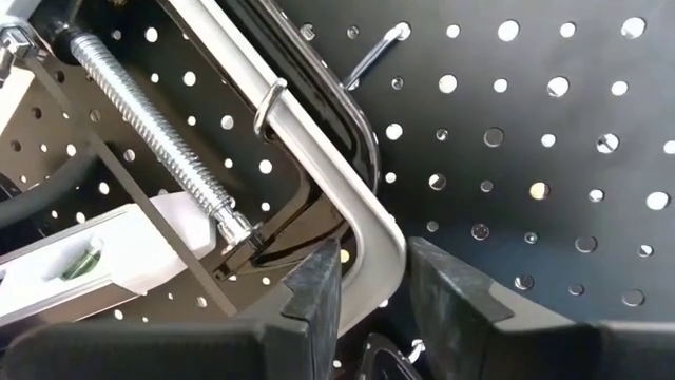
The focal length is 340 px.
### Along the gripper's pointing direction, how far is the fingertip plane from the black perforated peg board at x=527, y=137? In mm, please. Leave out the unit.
23

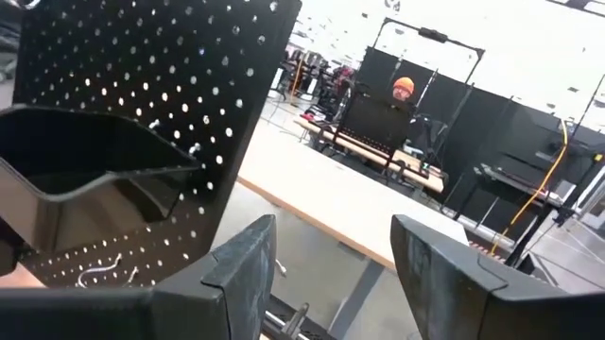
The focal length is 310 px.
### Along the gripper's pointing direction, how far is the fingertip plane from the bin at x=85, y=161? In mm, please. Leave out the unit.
139

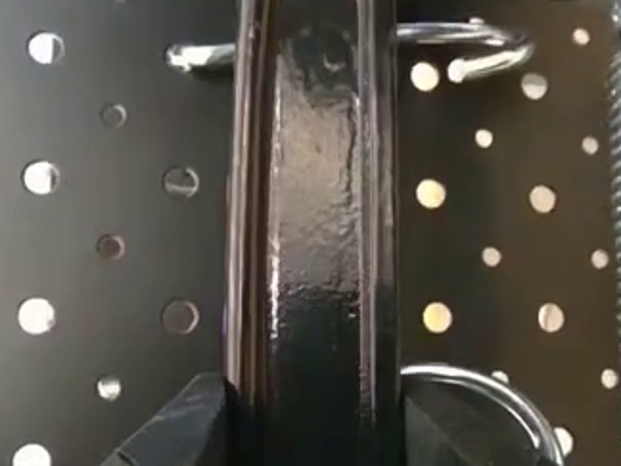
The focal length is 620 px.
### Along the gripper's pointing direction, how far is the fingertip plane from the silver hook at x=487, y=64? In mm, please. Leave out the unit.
73

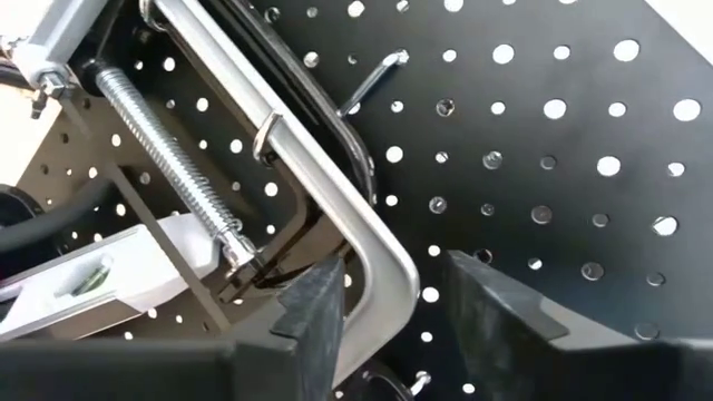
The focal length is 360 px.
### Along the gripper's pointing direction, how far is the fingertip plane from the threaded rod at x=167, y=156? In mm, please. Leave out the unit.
45

